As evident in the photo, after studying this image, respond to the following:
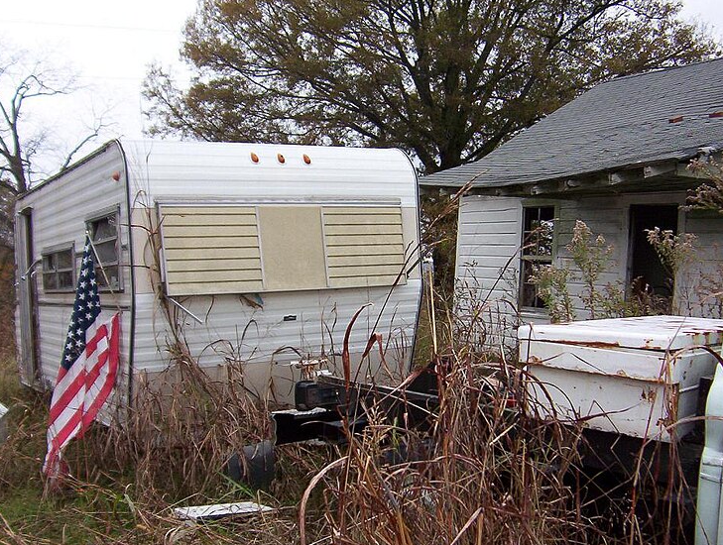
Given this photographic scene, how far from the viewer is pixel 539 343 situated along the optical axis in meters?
3.48

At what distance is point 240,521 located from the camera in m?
4.40

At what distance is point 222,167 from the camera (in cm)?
645

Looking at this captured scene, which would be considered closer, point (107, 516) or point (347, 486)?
point (347, 486)

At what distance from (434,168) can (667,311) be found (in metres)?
15.8

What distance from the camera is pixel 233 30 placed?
80.4 feet

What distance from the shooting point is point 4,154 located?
2489cm

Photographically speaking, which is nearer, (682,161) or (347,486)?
(347,486)

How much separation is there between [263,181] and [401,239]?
4.84 ft

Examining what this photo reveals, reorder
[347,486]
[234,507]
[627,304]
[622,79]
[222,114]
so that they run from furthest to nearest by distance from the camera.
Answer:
[222,114] → [622,79] → [627,304] → [234,507] → [347,486]

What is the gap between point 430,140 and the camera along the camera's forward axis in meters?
23.2

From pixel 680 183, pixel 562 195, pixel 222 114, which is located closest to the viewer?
pixel 680 183

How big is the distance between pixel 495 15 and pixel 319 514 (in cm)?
2157

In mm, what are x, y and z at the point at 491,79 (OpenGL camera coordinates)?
(4049, 6010, -23321)

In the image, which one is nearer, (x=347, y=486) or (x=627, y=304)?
(x=347, y=486)

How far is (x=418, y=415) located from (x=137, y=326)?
2.57 meters

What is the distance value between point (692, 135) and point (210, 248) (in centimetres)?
591

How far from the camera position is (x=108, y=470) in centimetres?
558

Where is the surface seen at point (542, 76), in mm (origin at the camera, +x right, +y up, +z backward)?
(5486, 5919, -22595)

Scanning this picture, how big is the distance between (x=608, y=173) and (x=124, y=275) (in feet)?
18.4

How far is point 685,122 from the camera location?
31.8 feet

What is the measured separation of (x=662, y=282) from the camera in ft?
33.7

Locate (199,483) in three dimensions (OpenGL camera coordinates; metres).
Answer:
(-1.10, -1.44, -5.13)
